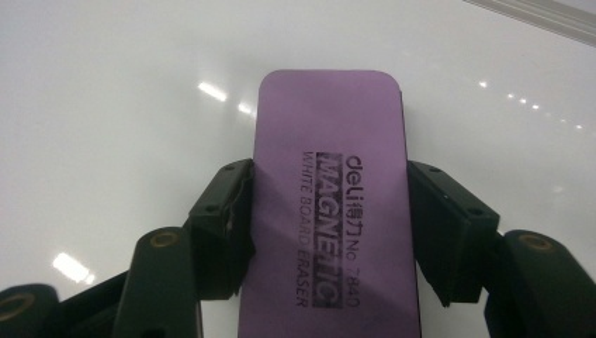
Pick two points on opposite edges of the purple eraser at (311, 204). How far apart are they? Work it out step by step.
Actual span ≈ 4.4 cm
Edge pixels: (253, 204), (408, 204)
Span in the image = 408 - 253 = 155 px
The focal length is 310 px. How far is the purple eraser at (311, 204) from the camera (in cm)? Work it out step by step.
Depth = focal length * actual span / span in the image = 310 * 4.4 / 155 = 8.8 cm
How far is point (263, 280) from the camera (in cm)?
8.1
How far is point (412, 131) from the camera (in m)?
0.133
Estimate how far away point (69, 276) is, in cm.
11.7
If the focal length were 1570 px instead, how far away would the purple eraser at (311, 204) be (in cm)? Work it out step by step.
Depth = focal length * actual span / span in the image = 1570 * 4.4 / 155 = 44.6 cm
